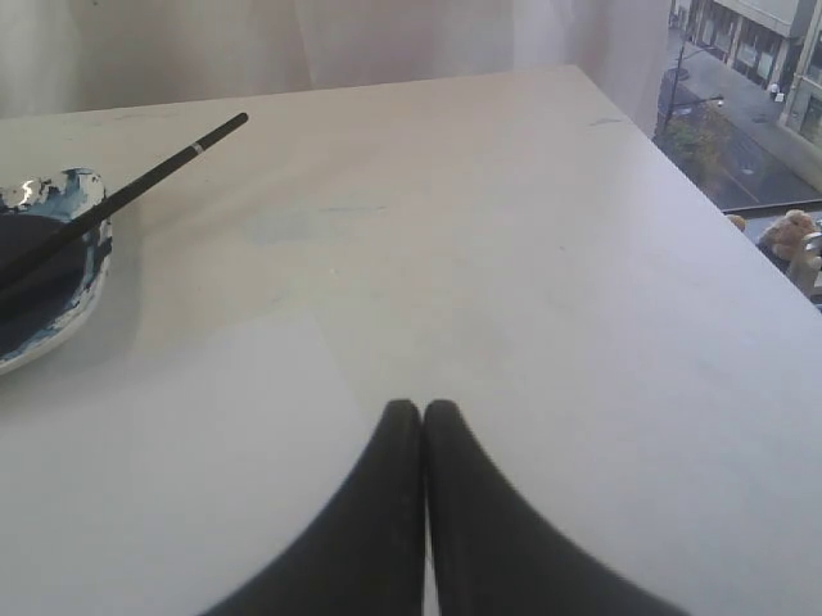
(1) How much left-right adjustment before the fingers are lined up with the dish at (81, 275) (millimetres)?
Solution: Left: 197 millimetres.
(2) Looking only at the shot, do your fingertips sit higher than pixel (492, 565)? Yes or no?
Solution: Yes.
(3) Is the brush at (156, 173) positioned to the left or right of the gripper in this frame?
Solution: Left.
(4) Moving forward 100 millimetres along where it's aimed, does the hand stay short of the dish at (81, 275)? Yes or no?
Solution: Yes.
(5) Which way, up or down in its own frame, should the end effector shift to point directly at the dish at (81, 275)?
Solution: Down.
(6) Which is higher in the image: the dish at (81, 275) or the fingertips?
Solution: The dish at (81, 275).
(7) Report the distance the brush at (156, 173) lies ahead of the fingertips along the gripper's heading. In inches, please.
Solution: 14.0 inches.
